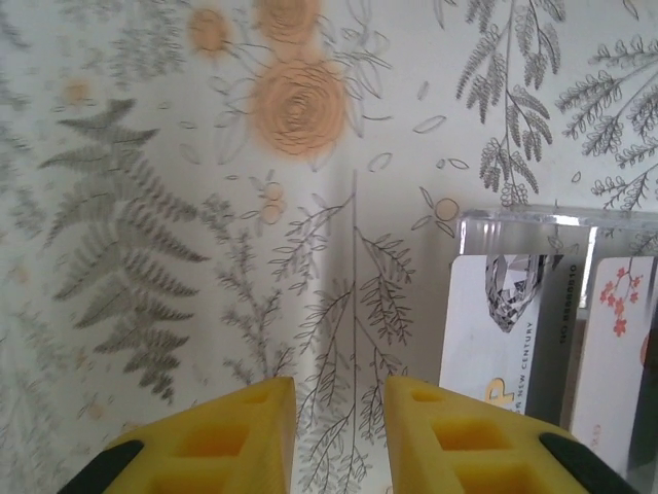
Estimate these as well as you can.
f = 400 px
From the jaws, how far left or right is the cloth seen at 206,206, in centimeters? Should be 6.3cm left.
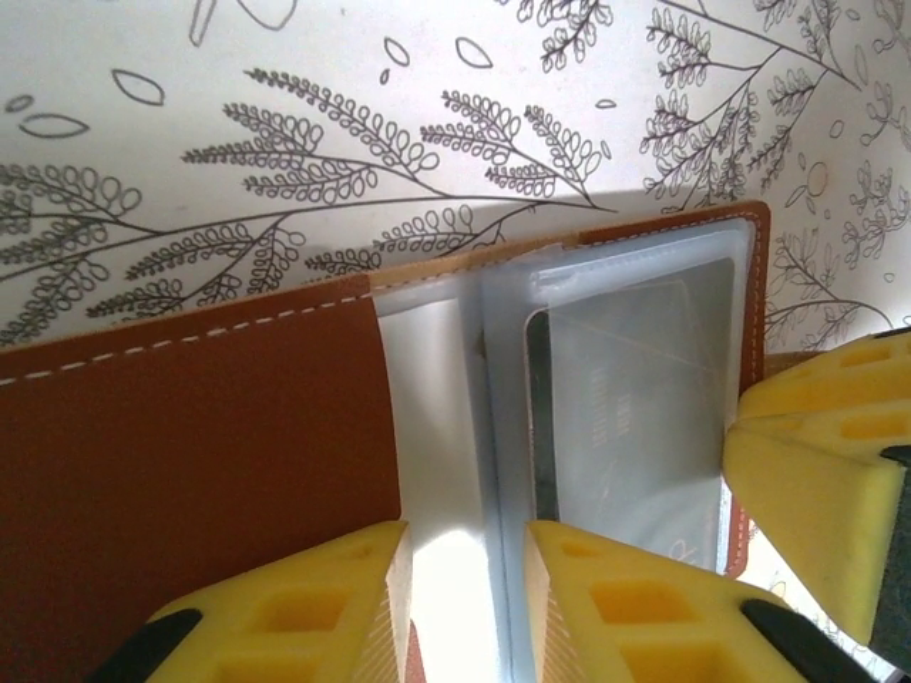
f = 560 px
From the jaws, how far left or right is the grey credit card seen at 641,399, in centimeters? Should be 3.3cm right.
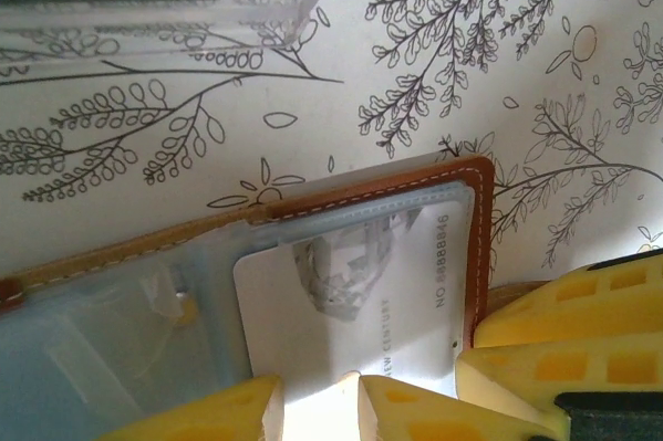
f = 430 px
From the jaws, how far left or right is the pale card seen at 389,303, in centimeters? Should be 1.5cm right.
